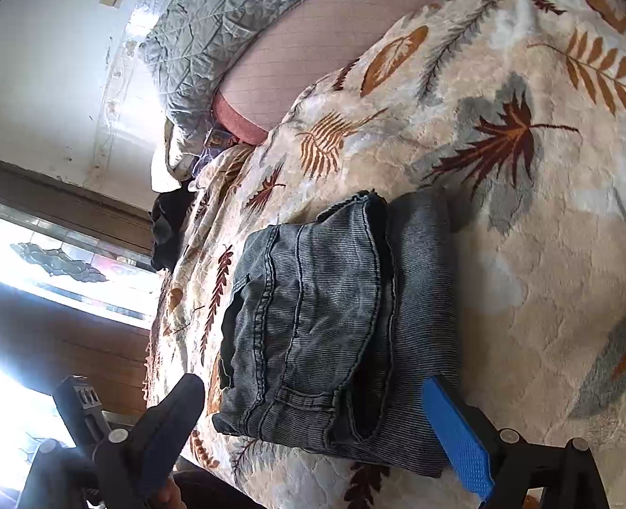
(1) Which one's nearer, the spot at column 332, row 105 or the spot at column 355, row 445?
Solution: The spot at column 355, row 445 sits closer.
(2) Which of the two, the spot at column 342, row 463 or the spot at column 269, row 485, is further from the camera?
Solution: The spot at column 269, row 485 lies farther out.
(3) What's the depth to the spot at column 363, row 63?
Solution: Somewhere near 0.416 metres.
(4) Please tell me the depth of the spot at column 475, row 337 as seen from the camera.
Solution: Looks like 0.144 metres.
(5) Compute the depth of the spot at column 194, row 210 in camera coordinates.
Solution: Somewhere near 0.882 metres.
